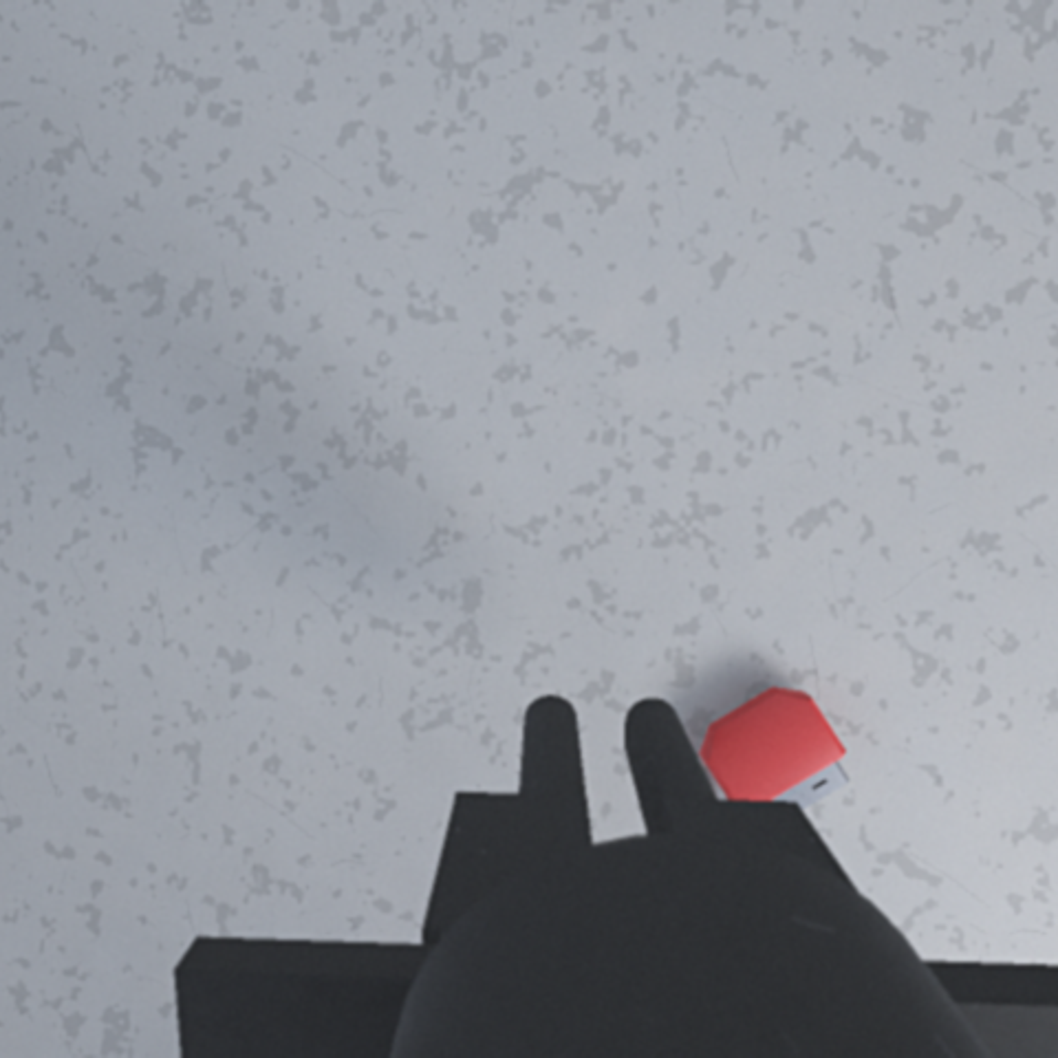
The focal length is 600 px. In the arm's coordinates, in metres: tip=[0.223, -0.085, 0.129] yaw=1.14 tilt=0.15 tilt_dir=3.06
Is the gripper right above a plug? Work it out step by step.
Plug: pixel (774, 750)
Going straight down, the gripper lands at: (595, 690)
Offset right in the image ≈ 0.052 m
Offset up in the image ≈ -0.013 m
Image right, in the arm's axes = (cos(yaw), sin(yaw)) = (cos(1.14), sin(1.14)) = (0.418, 0.909)
Image up, in the arm's axes = (-sin(yaw), cos(yaw)) = (-0.909, 0.418)
Move = offset right × image right + offset up × image up = 0.052 × (0.418, 0.909) + (-0.013) × (-0.909, 0.418) = (0.034, 0.042) m
New position = tip + move = (0.223, -0.085) + (0.034, 0.042) = (0.257, -0.043) m
Distance to move = √(0.034² + 0.042²) = 0.054 m
Lined up (within 0.02 m)? 0.054 ≥ 0.02, so no
